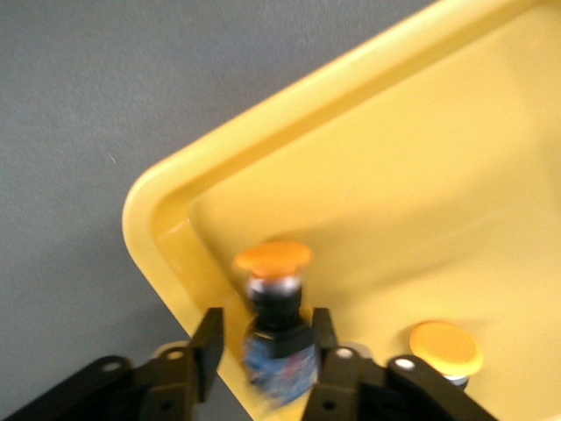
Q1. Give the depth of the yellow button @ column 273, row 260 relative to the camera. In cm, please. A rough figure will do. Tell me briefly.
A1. The distance between the lens and the yellow button @ column 273, row 260 is 17 centimeters.

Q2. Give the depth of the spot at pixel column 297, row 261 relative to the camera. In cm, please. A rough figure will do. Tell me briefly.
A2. The distance between the lens and the spot at pixel column 297, row 261 is 18 centimeters.

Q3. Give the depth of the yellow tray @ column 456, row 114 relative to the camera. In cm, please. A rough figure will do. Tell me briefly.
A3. The distance between the lens and the yellow tray @ column 456, row 114 is 18 centimeters.

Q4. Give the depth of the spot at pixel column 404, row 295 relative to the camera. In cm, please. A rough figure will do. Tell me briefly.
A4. The distance between the lens and the spot at pixel column 404, row 295 is 20 centimeters.

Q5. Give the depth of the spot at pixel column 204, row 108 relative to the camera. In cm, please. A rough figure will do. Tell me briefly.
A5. The distance between the lens and the spot at pixel column 204, row 108 is 18 centimeters.

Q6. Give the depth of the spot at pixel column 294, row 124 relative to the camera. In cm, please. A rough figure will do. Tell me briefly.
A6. The distance between the lens and the spot at pixel column 294, row 124 is 16 centimeters.

